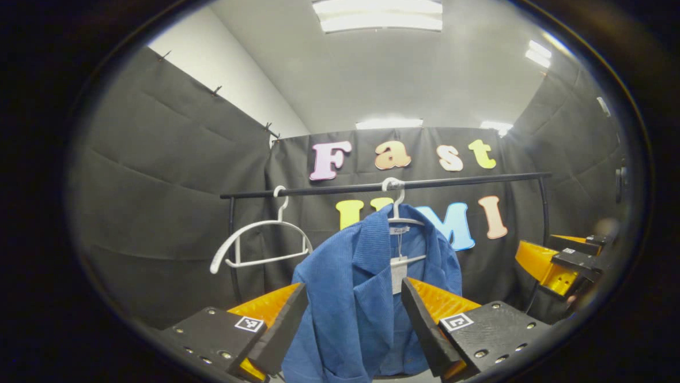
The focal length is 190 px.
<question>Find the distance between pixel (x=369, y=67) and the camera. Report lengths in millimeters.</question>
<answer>~1728 millimeters.</answer>
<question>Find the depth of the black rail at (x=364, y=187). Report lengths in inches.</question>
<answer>~15.7 inches.</answer>
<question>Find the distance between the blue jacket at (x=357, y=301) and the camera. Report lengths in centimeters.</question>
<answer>~25.6 centimeters.</answer>
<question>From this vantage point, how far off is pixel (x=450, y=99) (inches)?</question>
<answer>~77.3 inches.</answer>
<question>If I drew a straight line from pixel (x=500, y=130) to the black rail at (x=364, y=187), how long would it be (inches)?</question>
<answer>~61.6 inches.</answer>
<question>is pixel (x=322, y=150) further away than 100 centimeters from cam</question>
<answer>Yes.</answer>
